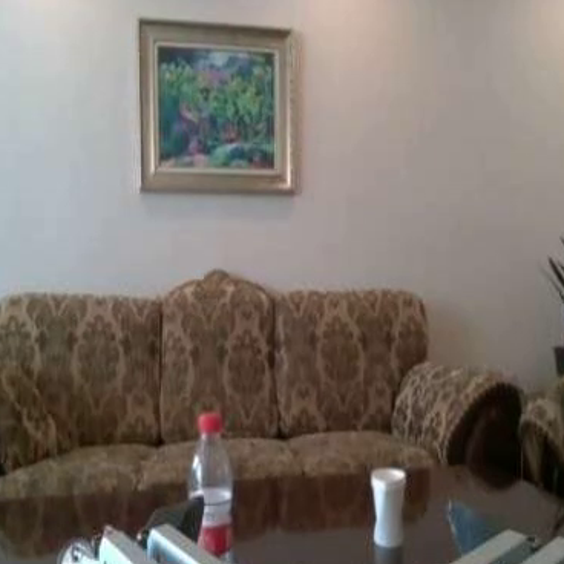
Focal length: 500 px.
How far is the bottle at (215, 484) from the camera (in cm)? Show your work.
True span ≈ 6.2 cm
Edges: (189, 484), (232, 484)
Apparent span = 232 - 189 = 43 px
Depth = focal length * true span / apparent span = 500 * 6.2 / 43 = 72.1 cm
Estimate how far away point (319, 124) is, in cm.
268.0
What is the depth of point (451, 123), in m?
2.786
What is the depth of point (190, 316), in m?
2.325
